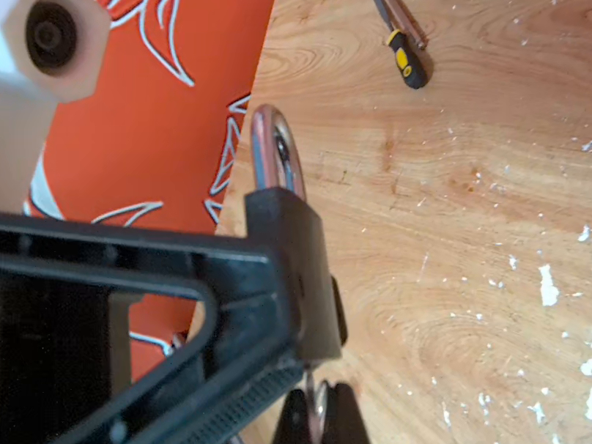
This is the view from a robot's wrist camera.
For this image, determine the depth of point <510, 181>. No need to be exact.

29 centimeters

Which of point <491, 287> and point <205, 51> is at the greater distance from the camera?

Point <205, 51>

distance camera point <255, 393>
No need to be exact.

10 centimeters

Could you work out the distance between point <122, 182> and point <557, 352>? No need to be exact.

57 centimeters

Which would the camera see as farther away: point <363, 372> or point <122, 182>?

Point <122, 182>

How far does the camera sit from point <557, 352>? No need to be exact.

26 centimeters

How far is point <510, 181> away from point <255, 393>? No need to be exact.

25 centimeters

